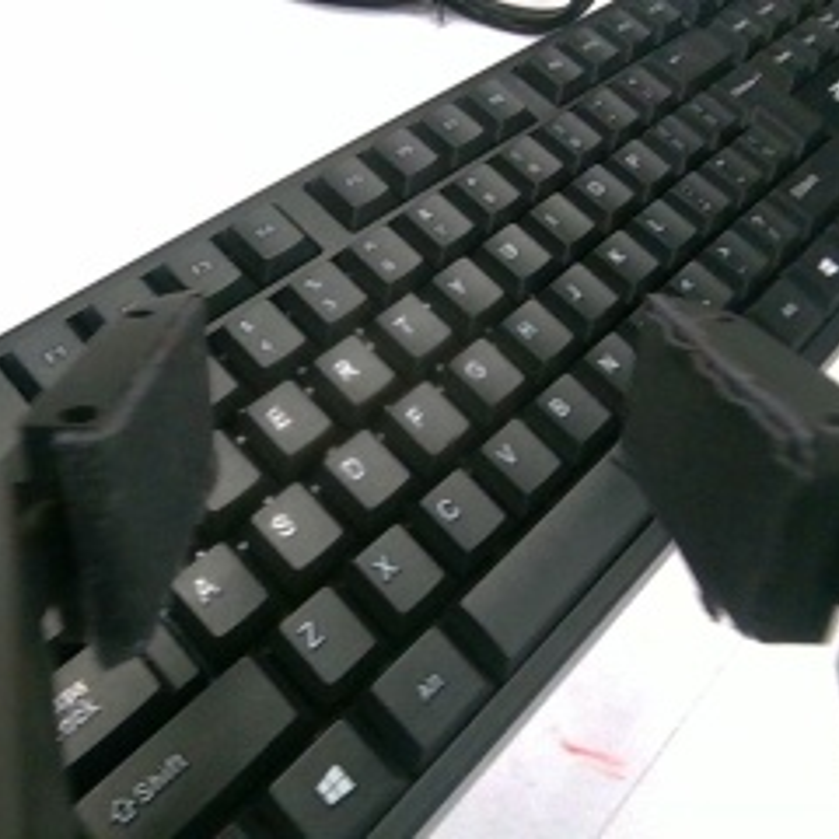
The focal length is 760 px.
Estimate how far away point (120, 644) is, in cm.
8.4
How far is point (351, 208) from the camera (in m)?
0.189
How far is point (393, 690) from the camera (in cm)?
13.7
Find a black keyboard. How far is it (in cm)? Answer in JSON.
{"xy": [711, 152], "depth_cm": 22.8}
